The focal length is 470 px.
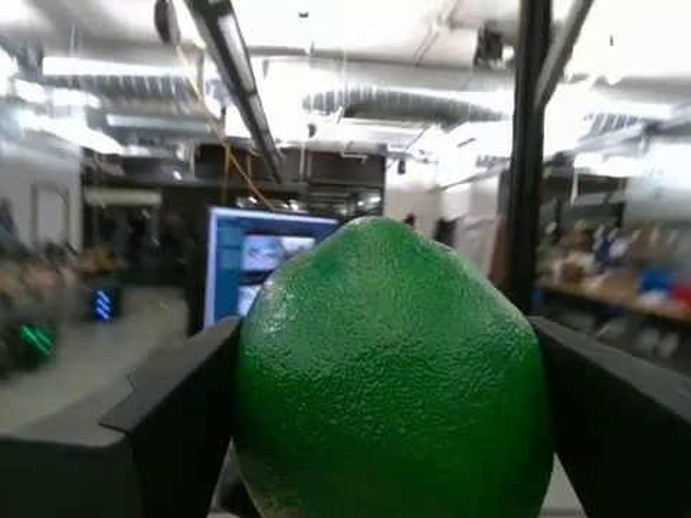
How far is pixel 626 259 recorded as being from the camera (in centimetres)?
455.7

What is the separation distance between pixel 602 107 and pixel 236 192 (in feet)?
12.563

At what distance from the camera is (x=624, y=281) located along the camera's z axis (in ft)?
14.807

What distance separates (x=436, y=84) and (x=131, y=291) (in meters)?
3.933

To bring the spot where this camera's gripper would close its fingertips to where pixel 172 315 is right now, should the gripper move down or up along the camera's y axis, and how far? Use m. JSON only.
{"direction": "down", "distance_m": 0.666}

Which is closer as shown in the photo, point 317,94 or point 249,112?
point 249,112

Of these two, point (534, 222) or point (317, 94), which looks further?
point (317, 94)

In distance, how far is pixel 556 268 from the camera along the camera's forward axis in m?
5.243

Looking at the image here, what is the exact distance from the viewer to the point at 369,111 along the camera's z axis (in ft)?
15.204

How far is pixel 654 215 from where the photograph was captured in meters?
4.542

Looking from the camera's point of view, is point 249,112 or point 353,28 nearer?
point 249,112

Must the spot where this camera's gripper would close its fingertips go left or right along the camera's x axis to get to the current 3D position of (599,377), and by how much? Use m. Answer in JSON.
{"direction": "right", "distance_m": 0.035}

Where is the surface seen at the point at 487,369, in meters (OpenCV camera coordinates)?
(0.025, 0.019, 0.081)

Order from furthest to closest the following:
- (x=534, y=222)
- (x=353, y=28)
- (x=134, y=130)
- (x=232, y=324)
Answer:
(x=134, y=130), (x=353, y=28), (x=534, y=222), (x=232, y=324)

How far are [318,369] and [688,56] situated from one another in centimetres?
490.3

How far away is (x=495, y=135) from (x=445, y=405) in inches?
206.04

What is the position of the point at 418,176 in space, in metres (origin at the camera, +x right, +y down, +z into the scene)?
(0.800, -0.916, 5.194)

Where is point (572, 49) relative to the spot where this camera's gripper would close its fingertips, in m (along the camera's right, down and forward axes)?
(0.275, -0.281, 0.475)

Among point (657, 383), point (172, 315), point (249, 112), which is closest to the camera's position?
point (657, 383)

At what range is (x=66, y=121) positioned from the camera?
4.601m

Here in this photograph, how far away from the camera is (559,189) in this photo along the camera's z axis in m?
5.228

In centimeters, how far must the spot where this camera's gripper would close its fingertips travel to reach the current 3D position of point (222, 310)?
132.6

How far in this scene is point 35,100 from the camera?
4339mm

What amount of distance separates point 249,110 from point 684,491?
11.863 ft

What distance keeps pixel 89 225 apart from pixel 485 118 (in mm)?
4198

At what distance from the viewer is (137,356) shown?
4426 mm

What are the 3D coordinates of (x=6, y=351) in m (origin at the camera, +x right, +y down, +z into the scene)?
(-2.965, 0.811, 3.964)
